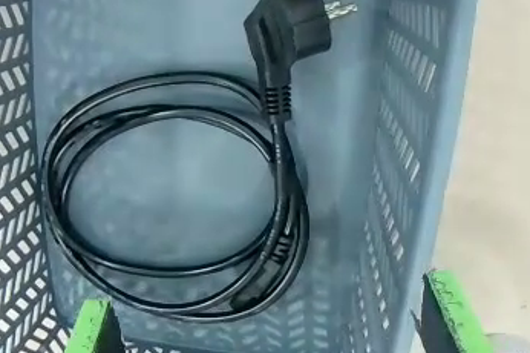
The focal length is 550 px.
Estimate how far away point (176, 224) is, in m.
0.329
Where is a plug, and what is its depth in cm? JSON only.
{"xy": [288, 28], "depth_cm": 24.7}
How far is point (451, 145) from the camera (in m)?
0.174
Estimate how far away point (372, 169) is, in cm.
30.7
